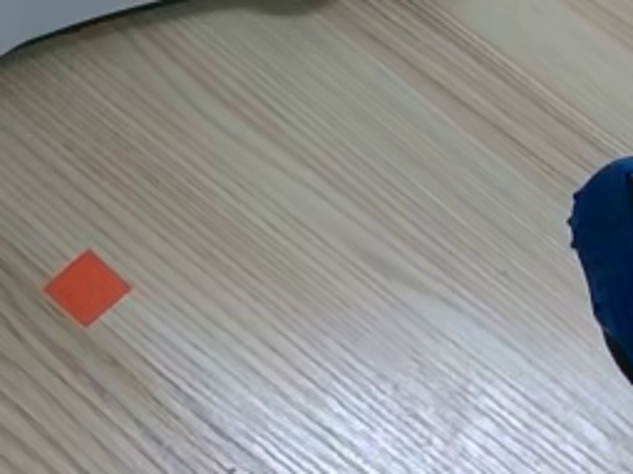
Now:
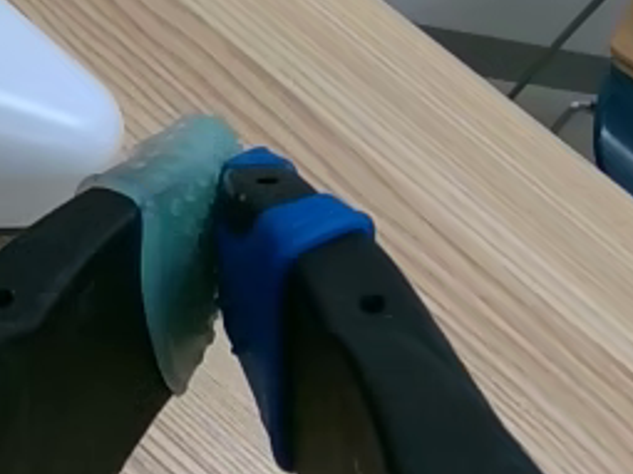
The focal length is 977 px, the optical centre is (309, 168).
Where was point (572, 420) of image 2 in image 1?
out of view
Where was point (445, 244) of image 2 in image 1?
out of view
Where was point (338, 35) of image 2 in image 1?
out of view
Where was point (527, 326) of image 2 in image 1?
out of view
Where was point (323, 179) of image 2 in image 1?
out of view
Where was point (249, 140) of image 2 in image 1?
out of view
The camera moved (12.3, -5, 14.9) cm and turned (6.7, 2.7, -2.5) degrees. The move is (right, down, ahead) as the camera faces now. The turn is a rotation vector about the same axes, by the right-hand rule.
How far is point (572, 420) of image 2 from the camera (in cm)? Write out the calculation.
Same point in image 1: out of view, so can't triangulate
Depth by eye ≈ 30.7 cm
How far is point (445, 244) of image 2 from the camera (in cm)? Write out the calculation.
Same point in image 1: out of view, so can't triangulate
Depth by eye ≈ 33.4 cm
